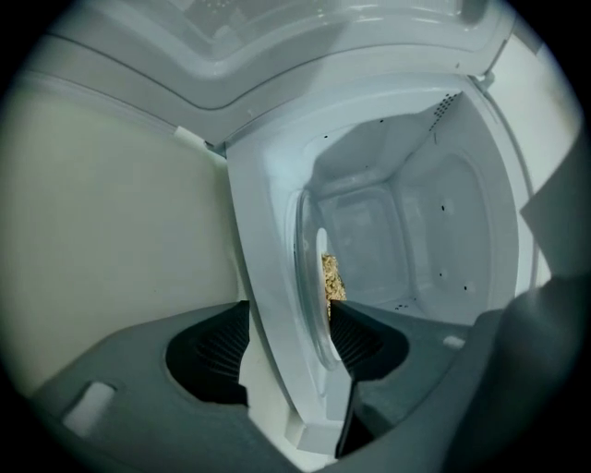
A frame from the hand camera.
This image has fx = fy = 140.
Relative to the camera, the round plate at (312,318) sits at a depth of 9.2 centimetres.
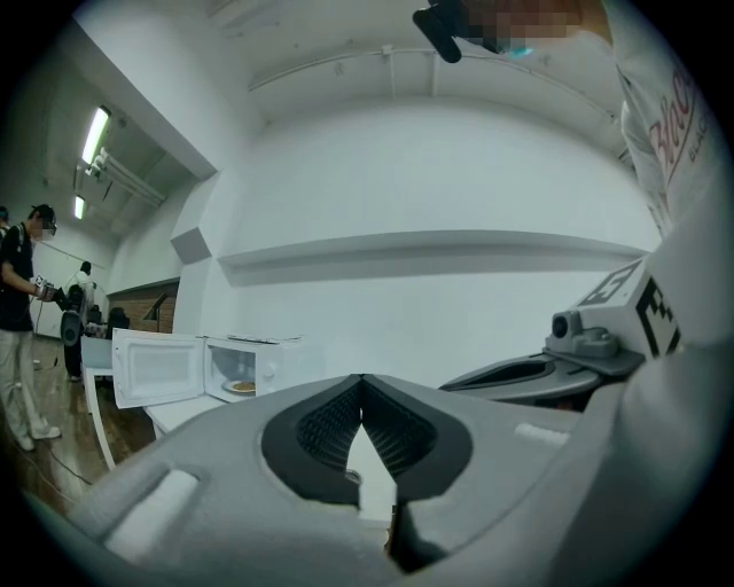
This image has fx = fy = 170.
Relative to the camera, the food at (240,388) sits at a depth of 53.7 centimetres.
